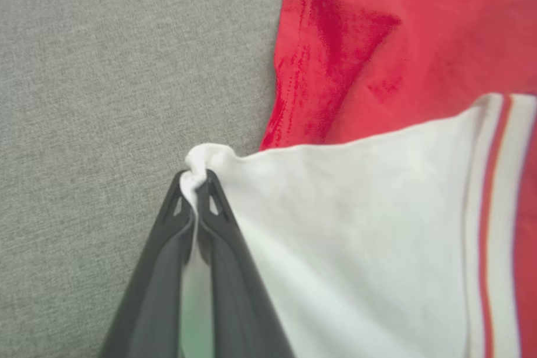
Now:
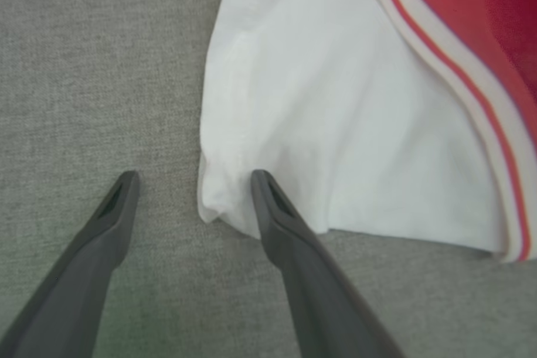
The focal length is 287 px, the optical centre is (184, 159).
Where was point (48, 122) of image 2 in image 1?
[116, 175]
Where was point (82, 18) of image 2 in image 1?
[128, 94]
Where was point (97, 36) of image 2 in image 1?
[142, 105]
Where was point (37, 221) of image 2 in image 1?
[121, 254]
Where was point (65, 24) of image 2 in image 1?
[116, 100]
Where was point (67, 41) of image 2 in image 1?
[119, 112]
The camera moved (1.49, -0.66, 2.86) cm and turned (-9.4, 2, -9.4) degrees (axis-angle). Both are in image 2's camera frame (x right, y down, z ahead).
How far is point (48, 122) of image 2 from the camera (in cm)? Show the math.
Same point in image 1: (116, 175)
Lens distortion: small
Corrected for the turn = (116, 175) rotated by (9.4, -2, 9.4) degrees = (107, 116)
Shift in x = 107 - 48 = 59 px
Pixels from centre = 107 - 184 = -77 px
Depth = (focal length * move right - pixels from centre * move ahead) / shift = (287 * 1.49 - (-77) * 2.86) / 59 = (427.63 - (-220.22)) / 59 = 647.85 / 59 = 11.0 cm
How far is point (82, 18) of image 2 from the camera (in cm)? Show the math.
Same point in image 1: (128, 94)
Lens distortion: small
Corrected for the turn = (128, 94) rotated by (9.4, -2, 9.4) degrees = (130, 32)
Shift in x = 130 - 82 = 48 px
Pixels from centre = 130 - 184 = -54 px
Depth = (focal length * move right - pixels from centre * move ahead) / shift = (287 * 1.49 - (-54) * 2.86) / 48 = (427.63 - (-154.44)) / 48 = 582.07 / 48 = 12.1 cm
